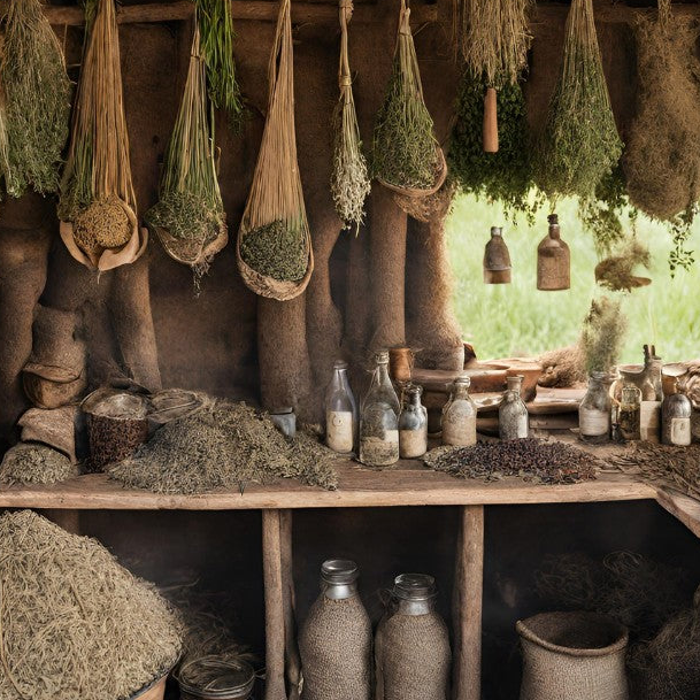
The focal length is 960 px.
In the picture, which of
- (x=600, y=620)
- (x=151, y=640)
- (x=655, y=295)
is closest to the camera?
(x=151, y=640)

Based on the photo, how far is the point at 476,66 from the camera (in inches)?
139

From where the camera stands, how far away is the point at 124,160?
12.2 feet

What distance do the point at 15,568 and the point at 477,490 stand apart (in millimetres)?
1643

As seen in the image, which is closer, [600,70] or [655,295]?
[600,70]

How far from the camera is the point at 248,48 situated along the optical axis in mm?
4012

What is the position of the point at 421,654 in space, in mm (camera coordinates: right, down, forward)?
(280, 1197, 3769)

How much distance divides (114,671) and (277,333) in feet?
5.28

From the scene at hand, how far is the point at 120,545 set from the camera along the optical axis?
177 inches

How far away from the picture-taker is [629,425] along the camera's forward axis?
4152mm

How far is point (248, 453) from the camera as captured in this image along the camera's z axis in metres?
3.77

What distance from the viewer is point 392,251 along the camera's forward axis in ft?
14.0

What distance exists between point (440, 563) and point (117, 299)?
1.95m

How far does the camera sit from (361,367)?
4348 millimetres

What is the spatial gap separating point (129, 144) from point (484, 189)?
1524 mm

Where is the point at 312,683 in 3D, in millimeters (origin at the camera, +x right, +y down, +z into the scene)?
(-151, 1326, 3826)

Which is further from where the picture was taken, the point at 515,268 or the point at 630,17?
the point at 515,268

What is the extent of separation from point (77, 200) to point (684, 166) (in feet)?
7.64

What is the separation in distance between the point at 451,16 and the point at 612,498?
6.29 feet

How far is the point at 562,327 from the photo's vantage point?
5.06 m

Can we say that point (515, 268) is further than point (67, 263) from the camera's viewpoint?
Yes

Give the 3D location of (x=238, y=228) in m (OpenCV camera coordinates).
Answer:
(-0.47, -0.52, 4.09)

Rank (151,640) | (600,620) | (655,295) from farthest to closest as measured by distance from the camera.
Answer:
(655,295) > (600,620) > (151,640)
